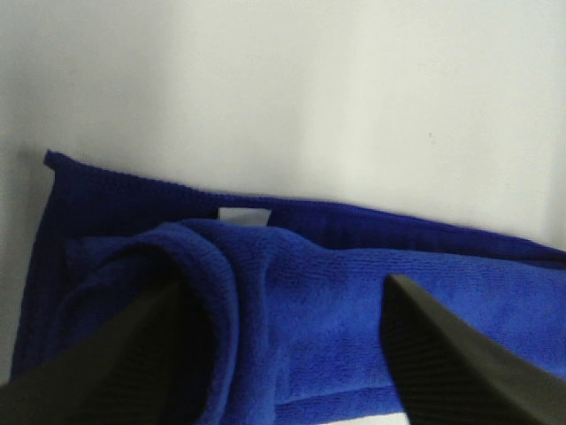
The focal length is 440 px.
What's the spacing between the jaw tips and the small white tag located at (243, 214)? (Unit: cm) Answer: about 6.2 cm
